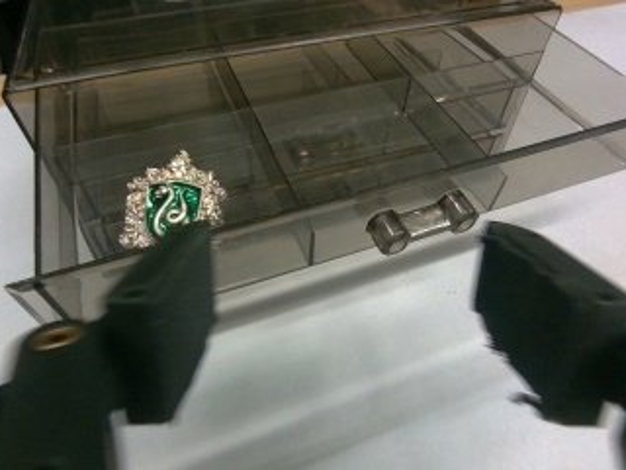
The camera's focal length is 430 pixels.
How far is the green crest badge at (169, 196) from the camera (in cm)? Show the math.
Actual size ≈ 3.1 cm
Edges: (126, 210), (216, 182)
Apparent size = √((216 - 126)² + (210 - 182)²) = 94 px
Depth = focal length · actual size / apparent size = 430 · 3.1 / 94 = 14.2 cm
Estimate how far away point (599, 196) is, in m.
0.262
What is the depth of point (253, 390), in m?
0.181
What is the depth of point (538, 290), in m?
0.076
